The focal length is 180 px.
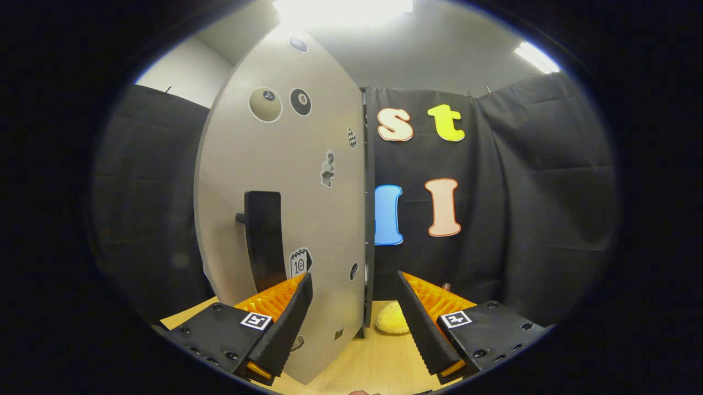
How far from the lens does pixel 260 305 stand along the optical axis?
0.278 ft

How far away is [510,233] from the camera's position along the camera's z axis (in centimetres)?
67.0

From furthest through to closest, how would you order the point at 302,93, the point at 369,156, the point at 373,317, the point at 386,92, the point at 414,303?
1. the point at 386,92
2. the point at 373,317
3. the point at 369,156
4. the point at 302,93
5. the point at 414,303

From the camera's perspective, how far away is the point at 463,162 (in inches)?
30.92

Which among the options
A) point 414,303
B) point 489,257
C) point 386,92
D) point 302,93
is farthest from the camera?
point 386,92

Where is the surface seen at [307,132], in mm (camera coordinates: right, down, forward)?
(-72, -120, 235)

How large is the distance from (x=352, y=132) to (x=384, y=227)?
552 mm

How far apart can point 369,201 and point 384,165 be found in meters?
0.47

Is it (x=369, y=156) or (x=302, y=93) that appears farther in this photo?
(x=369, y=156)

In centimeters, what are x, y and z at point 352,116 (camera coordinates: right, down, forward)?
(-0.9, -23.2, 36.7)

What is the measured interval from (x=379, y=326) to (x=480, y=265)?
0.64 metres

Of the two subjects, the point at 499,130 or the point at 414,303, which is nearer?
the point at 414,303

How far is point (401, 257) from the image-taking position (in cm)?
82.1

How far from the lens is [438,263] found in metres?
0.80

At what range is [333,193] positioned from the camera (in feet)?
0.99

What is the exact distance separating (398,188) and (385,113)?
473 millimetres

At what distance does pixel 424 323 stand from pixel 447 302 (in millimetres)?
28

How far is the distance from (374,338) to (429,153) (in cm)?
96.7

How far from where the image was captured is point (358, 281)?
40.0 cm

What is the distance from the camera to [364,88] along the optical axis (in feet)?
1.37

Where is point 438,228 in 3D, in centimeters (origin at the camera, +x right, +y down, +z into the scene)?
(39.1, 13.2, 80.1)

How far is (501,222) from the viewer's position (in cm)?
72.0

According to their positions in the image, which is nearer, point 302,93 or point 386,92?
point 302,93
